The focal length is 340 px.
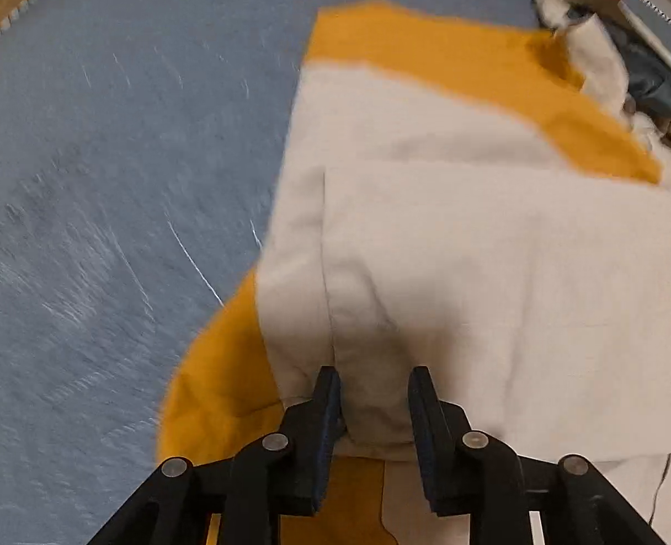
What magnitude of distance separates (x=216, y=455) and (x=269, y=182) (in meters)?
0.140

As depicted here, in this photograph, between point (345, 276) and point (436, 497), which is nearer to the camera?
point (436, 497)

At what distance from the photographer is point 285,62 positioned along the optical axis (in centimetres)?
21.4

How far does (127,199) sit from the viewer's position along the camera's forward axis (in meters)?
0.178

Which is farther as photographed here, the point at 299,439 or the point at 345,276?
the point at 345,276

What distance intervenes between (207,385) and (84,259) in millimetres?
120

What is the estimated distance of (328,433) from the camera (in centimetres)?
8.8

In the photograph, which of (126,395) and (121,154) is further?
(121,154)

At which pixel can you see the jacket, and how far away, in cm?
[483, 255], 13.1 cm

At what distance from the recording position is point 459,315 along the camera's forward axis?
0.127 meters

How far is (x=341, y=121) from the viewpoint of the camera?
16.6 centimetres

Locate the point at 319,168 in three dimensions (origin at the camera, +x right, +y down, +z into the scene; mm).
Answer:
(-8, -50, 157)

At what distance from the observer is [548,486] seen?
5.7 cm

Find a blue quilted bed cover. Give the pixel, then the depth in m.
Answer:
[97, 177], 0.184 m

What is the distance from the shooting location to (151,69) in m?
0.215

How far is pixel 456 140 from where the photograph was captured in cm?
15.5

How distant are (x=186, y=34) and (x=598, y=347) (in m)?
0.378

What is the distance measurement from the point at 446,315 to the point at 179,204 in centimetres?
15.2

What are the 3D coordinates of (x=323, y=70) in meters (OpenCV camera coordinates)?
(-0.010, -0.124, 0.183)
